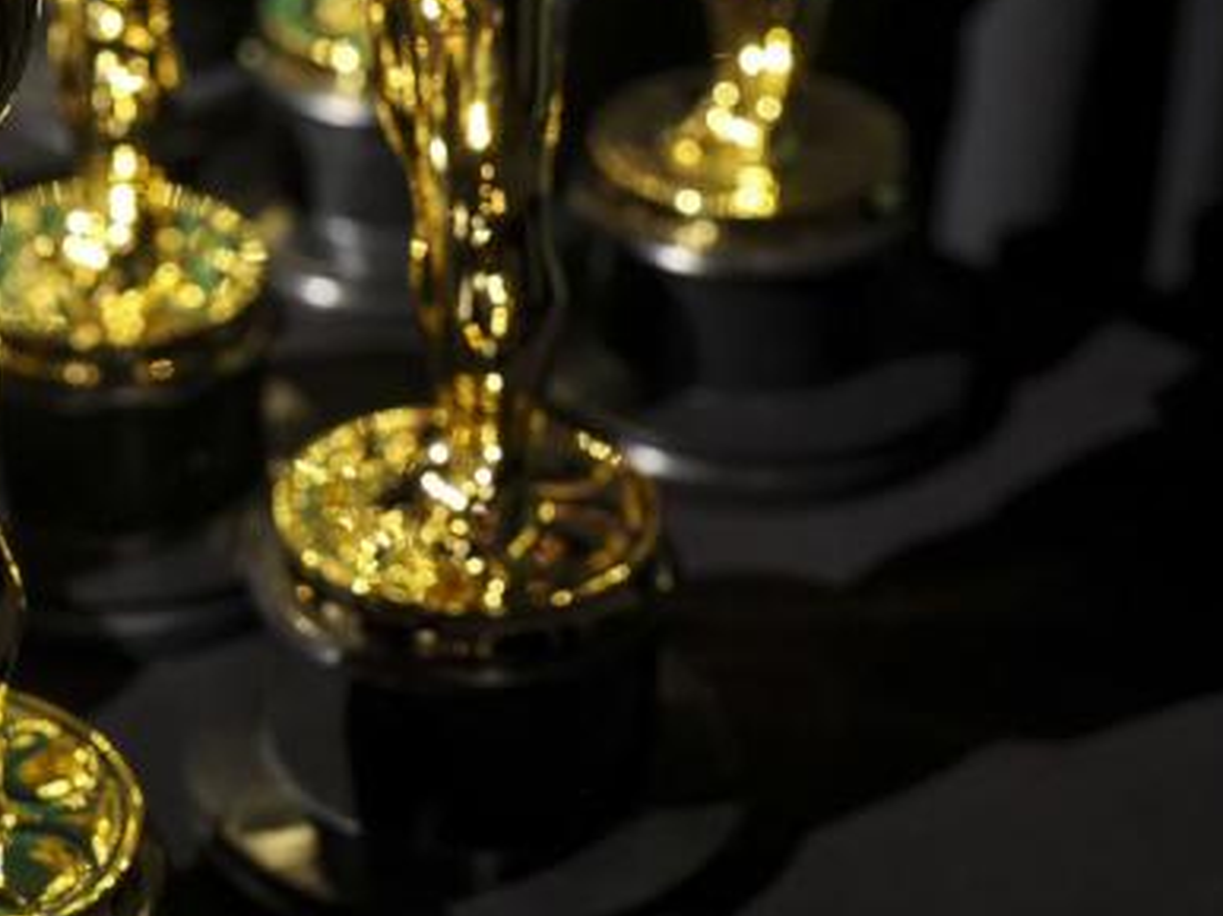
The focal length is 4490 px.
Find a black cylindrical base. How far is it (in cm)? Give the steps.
Pixel: (483, 800)
Endpoints: (198, 768), (742, 832)
Span in pixels = sqrt((742 - 198)^2 + (832 - 768)^2) = 548 px
Physical span ≈ 11.7 cm
Depth = focal length * physical span / span in pixels = 4490 * 11.7 / 548 = 95.9 cm
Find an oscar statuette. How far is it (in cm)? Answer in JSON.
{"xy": [480, 492], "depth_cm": 96.5}
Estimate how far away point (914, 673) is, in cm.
102.2
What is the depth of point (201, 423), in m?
1.073
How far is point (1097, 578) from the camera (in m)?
1.050
